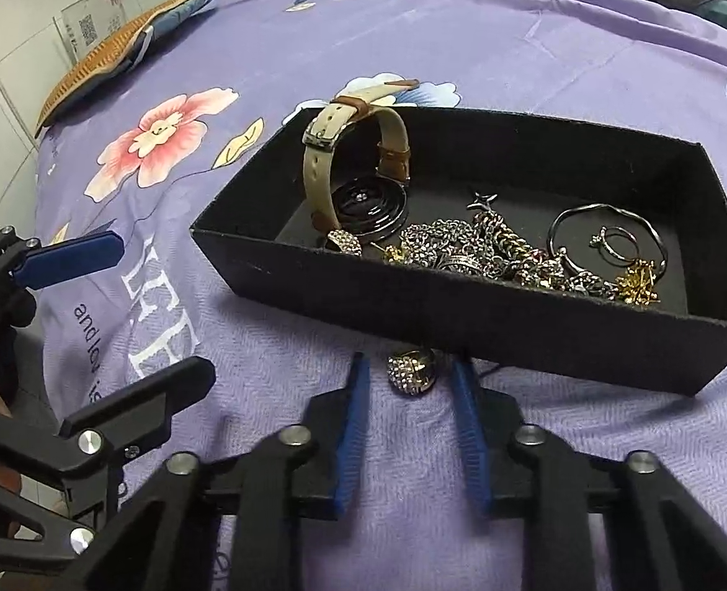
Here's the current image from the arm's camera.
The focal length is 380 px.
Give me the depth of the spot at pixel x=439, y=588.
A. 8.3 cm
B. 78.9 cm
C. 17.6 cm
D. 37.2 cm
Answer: A. 8.3 cm
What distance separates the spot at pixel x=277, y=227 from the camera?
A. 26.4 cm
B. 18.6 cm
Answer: B. 18.6 cm
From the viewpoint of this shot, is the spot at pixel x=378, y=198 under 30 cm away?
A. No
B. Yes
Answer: B. Yes
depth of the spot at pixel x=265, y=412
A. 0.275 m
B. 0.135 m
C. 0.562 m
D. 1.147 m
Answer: B. 0.135 m
